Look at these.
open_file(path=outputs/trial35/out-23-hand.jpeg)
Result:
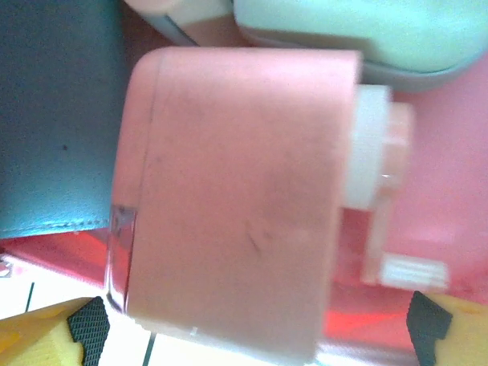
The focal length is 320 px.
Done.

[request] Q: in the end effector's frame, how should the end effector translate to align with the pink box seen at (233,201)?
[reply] 0.006 m left and 0.037 m up.
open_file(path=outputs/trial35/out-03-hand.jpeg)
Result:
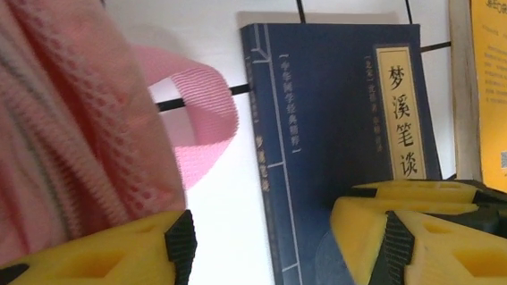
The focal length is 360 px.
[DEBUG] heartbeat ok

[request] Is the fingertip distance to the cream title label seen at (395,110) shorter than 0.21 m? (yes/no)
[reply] yes
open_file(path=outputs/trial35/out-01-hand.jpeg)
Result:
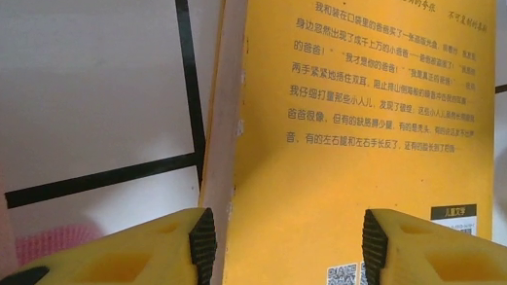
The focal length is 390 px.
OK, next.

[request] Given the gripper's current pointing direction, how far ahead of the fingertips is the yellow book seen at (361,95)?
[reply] I'd say 0.051 m.
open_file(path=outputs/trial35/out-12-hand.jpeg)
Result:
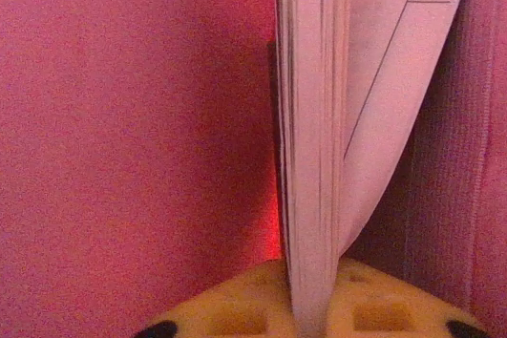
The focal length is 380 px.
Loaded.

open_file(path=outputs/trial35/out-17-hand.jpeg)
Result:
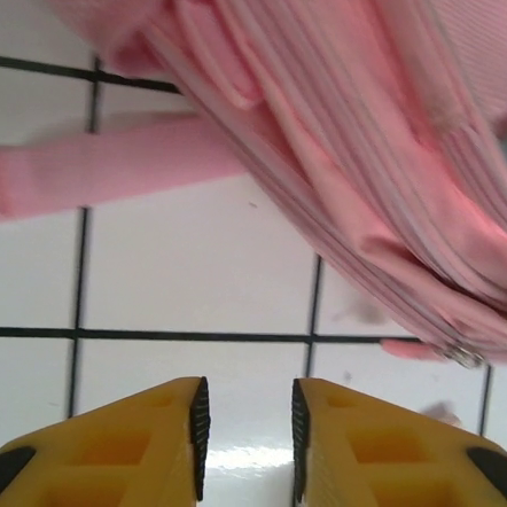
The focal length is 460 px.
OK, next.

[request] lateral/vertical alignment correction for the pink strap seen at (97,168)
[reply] Shift it 0.058 m left and 0.017 m up.
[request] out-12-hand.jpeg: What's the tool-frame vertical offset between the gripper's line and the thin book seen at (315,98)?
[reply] Offset is 0.050 m up.
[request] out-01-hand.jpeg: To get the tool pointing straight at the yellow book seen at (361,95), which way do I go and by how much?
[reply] Correction is 0.026 m right and 0.010 m up.
